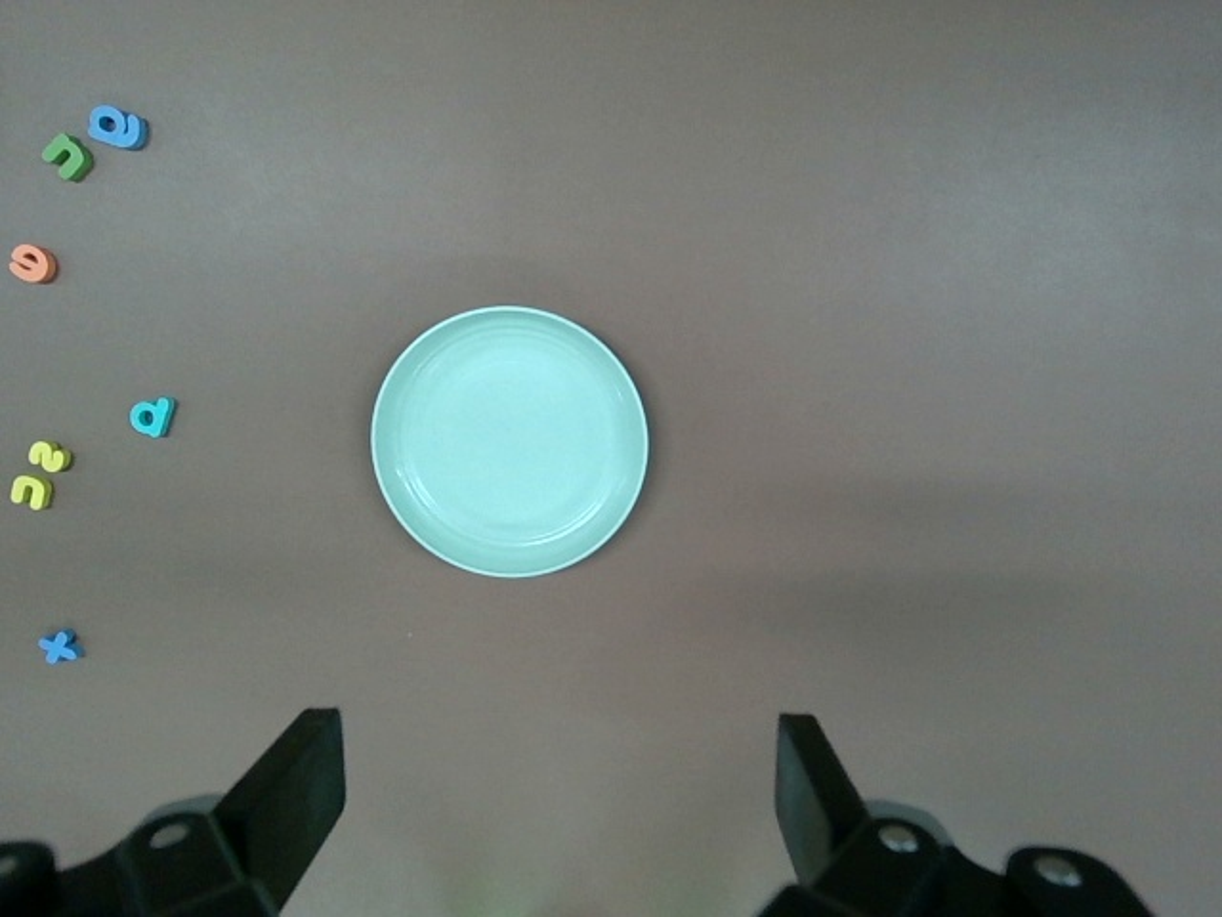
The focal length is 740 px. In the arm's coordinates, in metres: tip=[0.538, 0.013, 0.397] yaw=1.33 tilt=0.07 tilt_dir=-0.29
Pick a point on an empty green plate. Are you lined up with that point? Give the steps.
Empty green plate: at (508, 440)
Where the gripper would land: (597, 446)
Gap right in the image ≈ -0.066 m
Gap up in the image ≈ 0.005 m
Image right, in the arm's axes = (cos(yaw), sin(yaw)) = (cos(1.33), sin(1.33)) = (0.238, 0.971)
Image up, in the arm's axes = (-sin(yaw), cos(yaw)) = (-0.971, 0.238)
Move = gap right × image right + gap up × image up = -0.066 × (0.238, 0.971) + 0.005 × (-0.971, 0.238) = (-0.021, -0.063) m
Target = tip + move = (0.538, 0.013) + (-0.021, -0.063) = (0.517, -0.050) m
Length of the move = √((-0.021)² + (-0.063)²) = 0.066 m
Lined up (within 0.02 m)? 0.066 ≥ 0.02, so no
